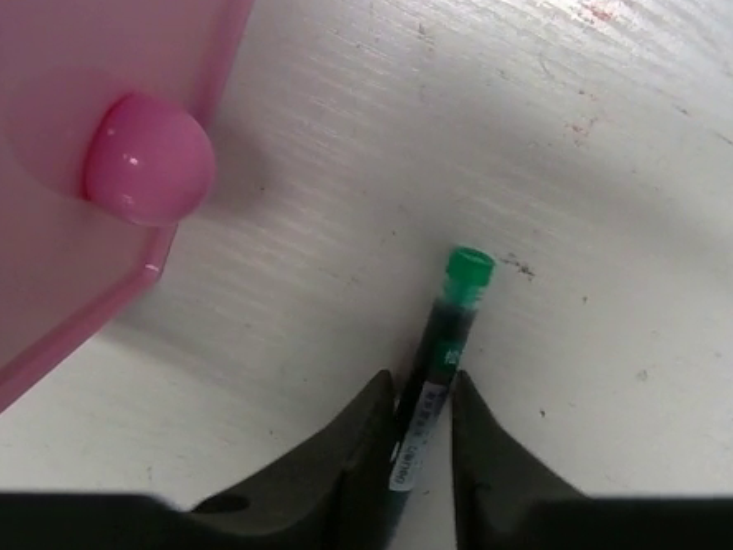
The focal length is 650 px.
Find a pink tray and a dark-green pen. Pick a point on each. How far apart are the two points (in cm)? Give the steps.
Pink tray: at (58, 12), depth ≈ 6.5 cm
Dark-green pen: at (469, 271), depth ≈ 13.4 cm
Gap in the image plane ≈ 4.9 cm
Depth gap = 13.4 - 6.5 = 6.9 cm
Straight-line distance = √(gap in the image plane² + depth gap²) = √(4.9² + 6.9²) = 8.5 cm
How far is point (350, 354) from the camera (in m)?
0.147
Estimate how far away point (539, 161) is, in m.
0.131
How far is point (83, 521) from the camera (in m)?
0.033
